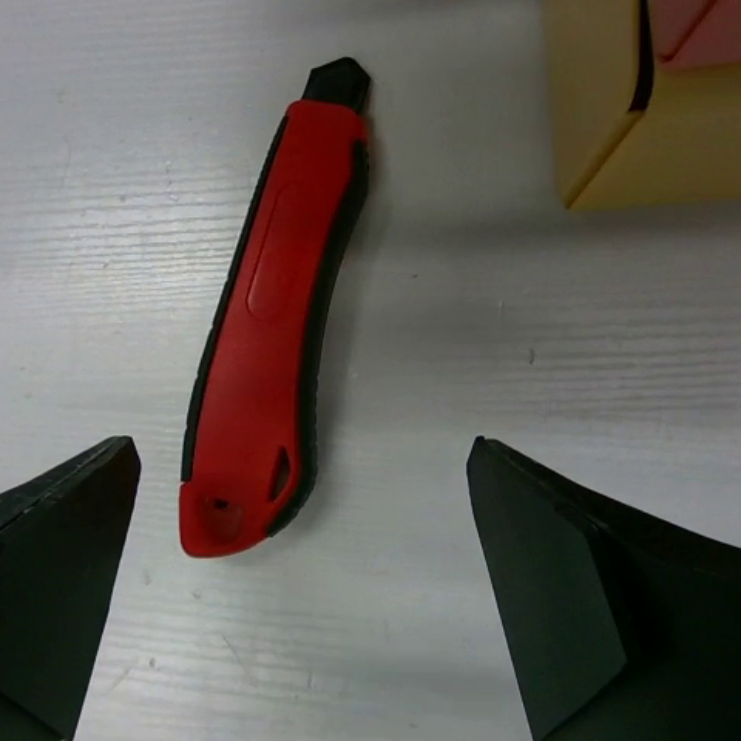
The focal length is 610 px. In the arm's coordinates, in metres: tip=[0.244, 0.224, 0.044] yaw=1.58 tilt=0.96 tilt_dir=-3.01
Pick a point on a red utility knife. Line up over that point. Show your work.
Red utility knife: pixel (250, 451)
Going straight down, the gripper lands at: (317, 449)
Offset right in the image: about -0.018 m
Offset up in the image: about -0.001 m
Image right, in the arm's axes = (cos(yaw), sin(yaw)) = (cos(1.58), sin(1.58)) = (-0.009, 1.000)
Image up, in the arm's axes = (-sin(yaw), cos(yaw)) = (-1.000, -0.009)
Move = offset right * image right + offset up * image up = -0.018 * (-0.009, 1.000) + (-0.001) * (-1.000, -0.009) = (0.001, -0.018) m
Target = tip + move = (0.244, 0.224) + (0.001, -0.018) = (0.245, 0.206) m
Distance to move = sqrt(0.001^2 + (-0.018)^2) = 0.018 m
Lined up already (within 0.02 m)? 0.018 < 0.02, so yes
